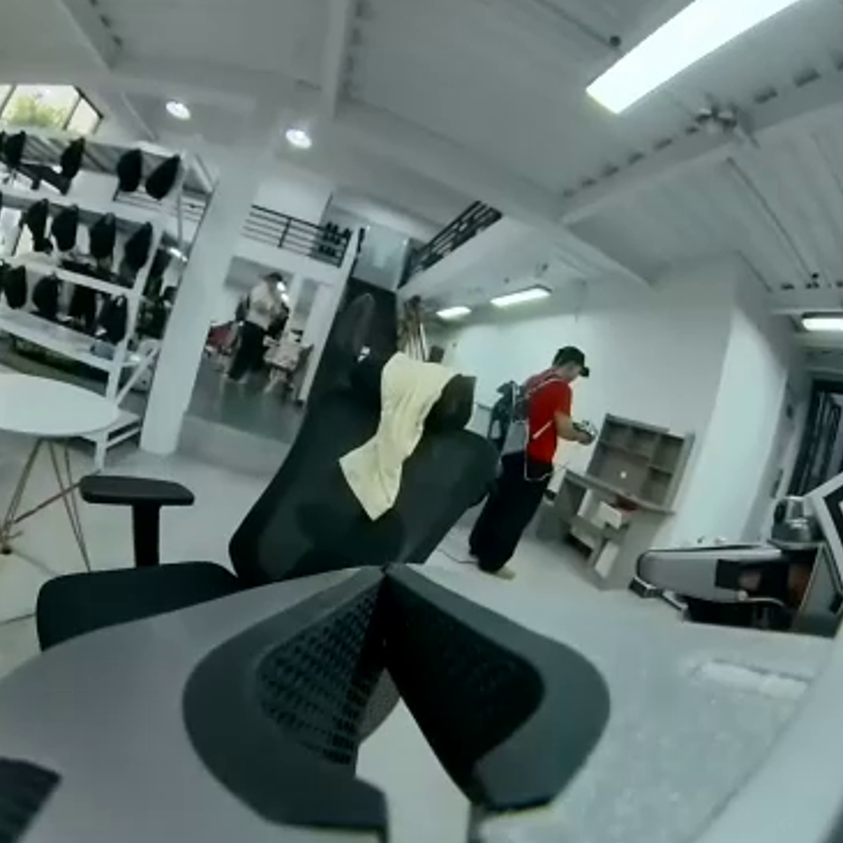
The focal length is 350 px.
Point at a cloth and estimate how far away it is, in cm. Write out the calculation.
Location: (412, 384)
Endpoints: (358, 499), (423, 364)
Apparent size = √((423 - 358)² + (499 - 364)²) = 150 px
True size ≈ 36.9 cm
Distance = focal length × true size / apparent size = 350 × 36.9 / 150 = 86.1 cm
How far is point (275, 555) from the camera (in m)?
0.76
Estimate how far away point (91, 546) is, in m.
1.10
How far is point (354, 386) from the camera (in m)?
0.93
